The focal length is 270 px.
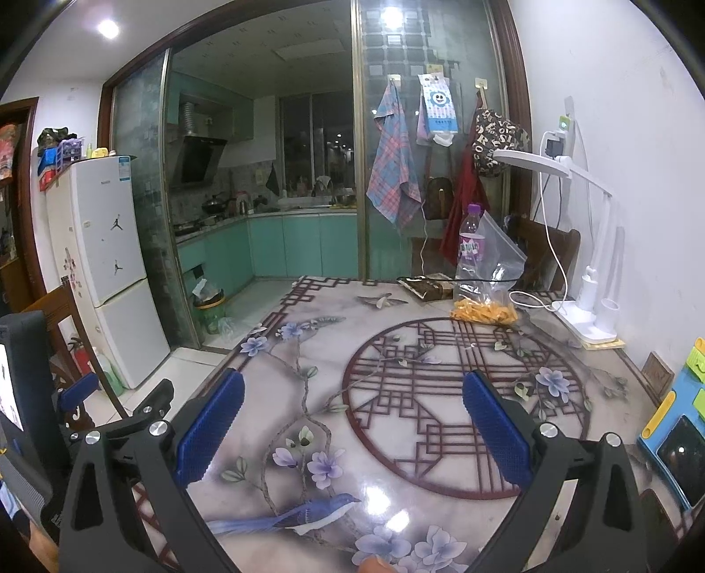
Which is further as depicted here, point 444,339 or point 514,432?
point 444,339

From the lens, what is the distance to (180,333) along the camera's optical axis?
174.1cm

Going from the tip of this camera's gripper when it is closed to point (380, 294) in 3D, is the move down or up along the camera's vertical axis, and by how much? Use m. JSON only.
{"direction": "up", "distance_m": 0.045}

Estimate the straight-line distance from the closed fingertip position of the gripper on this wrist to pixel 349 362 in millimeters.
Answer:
347

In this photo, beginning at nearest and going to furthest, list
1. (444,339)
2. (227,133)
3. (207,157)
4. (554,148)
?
1. (444,339)
2. (554,148)
3. (207,157)
4. (227,133)

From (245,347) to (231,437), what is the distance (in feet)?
0.742

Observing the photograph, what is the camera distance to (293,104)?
268.2cm

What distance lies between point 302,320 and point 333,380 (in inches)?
8.74

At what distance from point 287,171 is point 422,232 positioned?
2.493 metres

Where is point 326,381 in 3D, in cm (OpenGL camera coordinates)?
(-4.3, -13.5, -42.4)

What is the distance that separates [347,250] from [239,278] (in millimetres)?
1174

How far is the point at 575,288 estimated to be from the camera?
664mm

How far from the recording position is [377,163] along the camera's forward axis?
3.489 ft

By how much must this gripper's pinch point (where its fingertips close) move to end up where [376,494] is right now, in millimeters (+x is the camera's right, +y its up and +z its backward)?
(25, -180, -111)

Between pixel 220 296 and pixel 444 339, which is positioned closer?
pixel 444 339

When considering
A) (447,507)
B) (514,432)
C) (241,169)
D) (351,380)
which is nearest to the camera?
(514,432)

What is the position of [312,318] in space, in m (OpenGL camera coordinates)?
(-0.093, -0.048, -0.617)

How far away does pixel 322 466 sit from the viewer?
277mm

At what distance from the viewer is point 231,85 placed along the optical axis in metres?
2.059

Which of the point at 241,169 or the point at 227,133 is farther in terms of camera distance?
the point at 241,169

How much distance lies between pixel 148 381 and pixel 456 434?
1.889 m

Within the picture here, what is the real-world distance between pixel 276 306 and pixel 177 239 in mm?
1599

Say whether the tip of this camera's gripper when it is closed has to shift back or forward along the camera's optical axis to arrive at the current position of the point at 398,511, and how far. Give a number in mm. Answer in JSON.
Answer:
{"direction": "forward", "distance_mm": 89}

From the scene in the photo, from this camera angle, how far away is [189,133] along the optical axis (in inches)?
74.86

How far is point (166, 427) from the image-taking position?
2.52 inches

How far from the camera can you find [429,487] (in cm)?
24.1

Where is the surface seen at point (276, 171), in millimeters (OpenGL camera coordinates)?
(-952, 1556, -2995)
